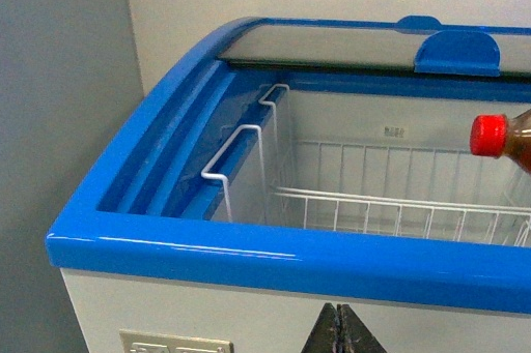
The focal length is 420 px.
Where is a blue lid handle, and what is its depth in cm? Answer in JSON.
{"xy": [459, 52], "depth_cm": 39.2}
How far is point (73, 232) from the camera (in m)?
0.227
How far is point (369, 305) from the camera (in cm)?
22.3
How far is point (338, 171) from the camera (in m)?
0.753
